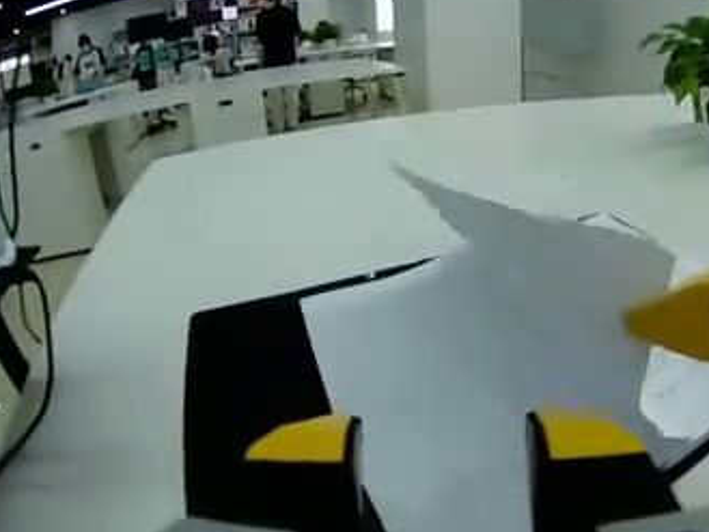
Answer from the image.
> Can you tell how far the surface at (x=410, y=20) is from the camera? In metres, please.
about 2.67 meters
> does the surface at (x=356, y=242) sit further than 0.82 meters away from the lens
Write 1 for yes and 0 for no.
0
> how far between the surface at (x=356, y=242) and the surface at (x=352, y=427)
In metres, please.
about 0.42 meters
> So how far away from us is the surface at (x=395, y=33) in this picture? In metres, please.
about 2.94 meters
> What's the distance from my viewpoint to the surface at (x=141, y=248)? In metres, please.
about 0.58 meters
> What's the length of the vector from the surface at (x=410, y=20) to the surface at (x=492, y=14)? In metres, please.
about 0.55 meters
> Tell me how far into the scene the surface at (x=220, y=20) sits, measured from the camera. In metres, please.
about 4.36 meters
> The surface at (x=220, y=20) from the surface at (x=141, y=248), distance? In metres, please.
about 4.77 meters
